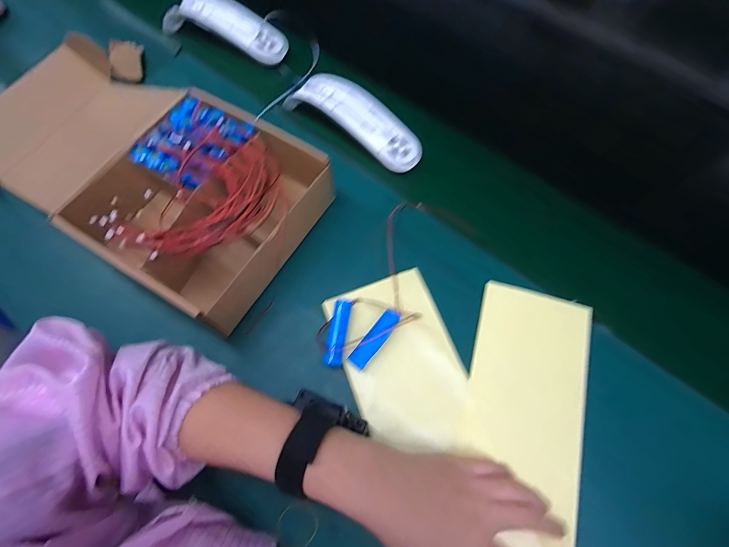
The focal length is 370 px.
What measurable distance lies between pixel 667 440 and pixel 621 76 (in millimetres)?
572

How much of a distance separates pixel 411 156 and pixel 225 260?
0.256 meters

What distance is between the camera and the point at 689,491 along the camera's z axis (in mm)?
392

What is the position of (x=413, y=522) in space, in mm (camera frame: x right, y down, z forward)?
(35, 179, 265)

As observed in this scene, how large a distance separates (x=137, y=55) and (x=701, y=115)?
875 millimetres

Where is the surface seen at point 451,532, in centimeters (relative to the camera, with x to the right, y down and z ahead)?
(6.2, 18.6, 26.4)

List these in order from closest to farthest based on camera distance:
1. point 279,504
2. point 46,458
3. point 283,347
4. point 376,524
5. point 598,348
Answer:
point 46,458
point 376,524
point 279,504
point 283,347
point 598,348

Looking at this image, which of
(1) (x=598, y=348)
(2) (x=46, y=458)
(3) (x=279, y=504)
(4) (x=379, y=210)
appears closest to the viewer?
(2) (x=46, y=458)

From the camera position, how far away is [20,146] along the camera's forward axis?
1.523 feet

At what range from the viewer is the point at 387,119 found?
464 millimetres

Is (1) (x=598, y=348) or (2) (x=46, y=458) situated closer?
(2) (x=46, y=458)

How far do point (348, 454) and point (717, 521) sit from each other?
379mm

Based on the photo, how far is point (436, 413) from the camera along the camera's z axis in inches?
14.10

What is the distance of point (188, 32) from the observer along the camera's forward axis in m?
0.586

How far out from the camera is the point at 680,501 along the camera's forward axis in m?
0.392

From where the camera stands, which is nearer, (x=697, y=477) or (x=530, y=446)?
(x=530, y=446)

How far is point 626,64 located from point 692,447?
0.590 m

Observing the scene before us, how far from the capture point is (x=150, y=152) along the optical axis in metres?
0.393

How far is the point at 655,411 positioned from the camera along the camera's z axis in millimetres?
470

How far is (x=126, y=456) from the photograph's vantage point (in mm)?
250

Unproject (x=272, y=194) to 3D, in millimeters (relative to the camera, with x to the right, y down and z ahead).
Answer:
(-91, -78, 362)

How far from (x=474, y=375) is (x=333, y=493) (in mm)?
179

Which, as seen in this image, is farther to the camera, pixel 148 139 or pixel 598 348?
pixel 598 348
